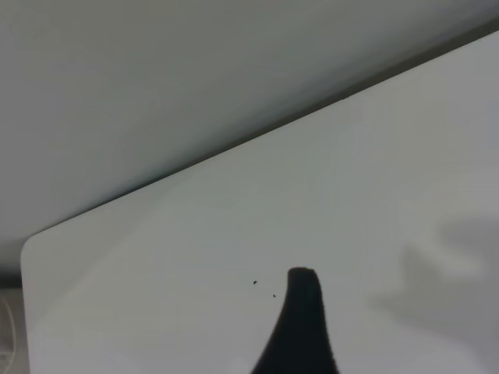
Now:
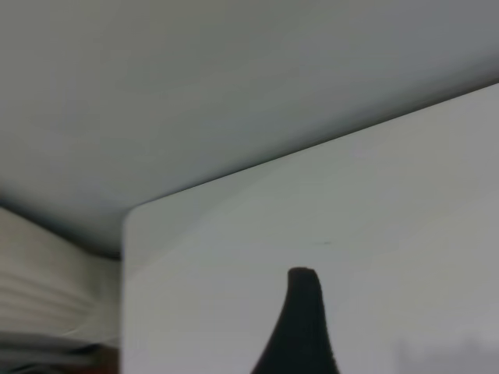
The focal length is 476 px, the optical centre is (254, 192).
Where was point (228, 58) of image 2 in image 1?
out of view
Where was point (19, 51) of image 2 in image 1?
out of view
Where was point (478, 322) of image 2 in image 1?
out of view
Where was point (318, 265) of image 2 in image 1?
[198, 328]
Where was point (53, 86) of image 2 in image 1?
out of view
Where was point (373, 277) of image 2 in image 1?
hidden
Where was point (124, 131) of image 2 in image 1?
out of view
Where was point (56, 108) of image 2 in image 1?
out of view
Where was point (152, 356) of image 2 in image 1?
out of view
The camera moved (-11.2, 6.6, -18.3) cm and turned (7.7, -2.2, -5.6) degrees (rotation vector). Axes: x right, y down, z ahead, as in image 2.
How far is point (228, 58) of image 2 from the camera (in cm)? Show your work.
Match in image 1: out of view, so can't triangulate
Estimated depth ≈ 49.0 cm
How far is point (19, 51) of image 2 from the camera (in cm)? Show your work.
Match in image 1: out of view, so can't triangulate
Estimated depth ≈ 43.5 cm
